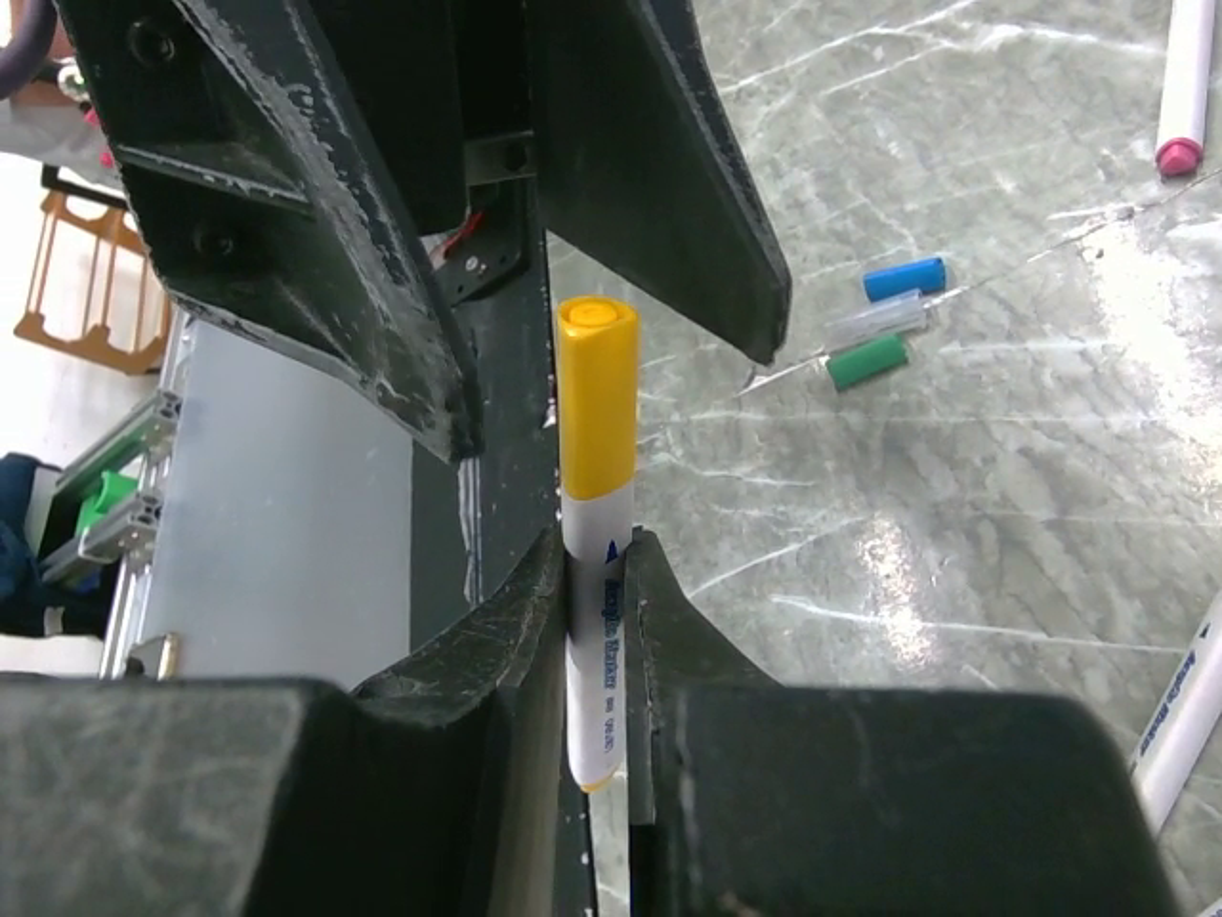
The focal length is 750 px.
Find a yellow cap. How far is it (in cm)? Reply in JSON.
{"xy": [596, 325], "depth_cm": 10.6}
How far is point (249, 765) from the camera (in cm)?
3.3
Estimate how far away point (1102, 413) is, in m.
0.252
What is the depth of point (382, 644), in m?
0.443
